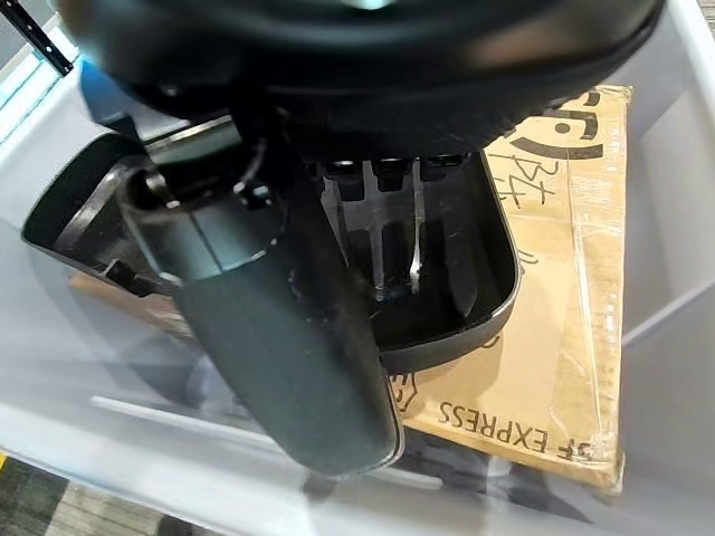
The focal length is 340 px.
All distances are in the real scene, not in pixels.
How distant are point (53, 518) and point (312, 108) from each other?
0.92 m

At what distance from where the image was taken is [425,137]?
67mm

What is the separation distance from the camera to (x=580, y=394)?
163 mm

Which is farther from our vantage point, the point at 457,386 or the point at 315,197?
the point at 457,386

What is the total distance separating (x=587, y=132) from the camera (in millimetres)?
229

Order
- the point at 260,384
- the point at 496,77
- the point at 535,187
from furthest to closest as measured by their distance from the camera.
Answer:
the point at 535,187
the point at 260,384
the point at 496,77

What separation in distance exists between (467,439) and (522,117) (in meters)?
0.15

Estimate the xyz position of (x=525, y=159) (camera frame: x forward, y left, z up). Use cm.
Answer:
(23.2, -11.6, 8.2)

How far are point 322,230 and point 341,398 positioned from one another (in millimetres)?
40

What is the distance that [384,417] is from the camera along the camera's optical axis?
3.59 inches

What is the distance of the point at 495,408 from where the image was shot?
0.549ft

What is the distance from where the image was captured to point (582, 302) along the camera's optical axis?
0.18 metres

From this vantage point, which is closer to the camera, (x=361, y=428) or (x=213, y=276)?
(x=213, y=276)

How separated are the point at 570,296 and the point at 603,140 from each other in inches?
4.63

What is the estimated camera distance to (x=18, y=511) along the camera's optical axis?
63.3cm

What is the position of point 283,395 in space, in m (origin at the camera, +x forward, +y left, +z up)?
(0.075, 0.016, -0.026)

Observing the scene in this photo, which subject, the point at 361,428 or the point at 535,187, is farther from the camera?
the point at 535,187

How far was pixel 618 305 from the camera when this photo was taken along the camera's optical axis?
0.583 ft

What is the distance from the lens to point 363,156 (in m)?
0.07

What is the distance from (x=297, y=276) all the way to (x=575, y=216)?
206 mm

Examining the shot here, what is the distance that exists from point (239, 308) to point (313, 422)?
0.115ft

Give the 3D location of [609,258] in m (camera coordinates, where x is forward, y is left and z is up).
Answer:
(0.190, -0.142, 0.011)

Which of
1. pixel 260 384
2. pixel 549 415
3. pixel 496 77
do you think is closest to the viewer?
pixel 496 77
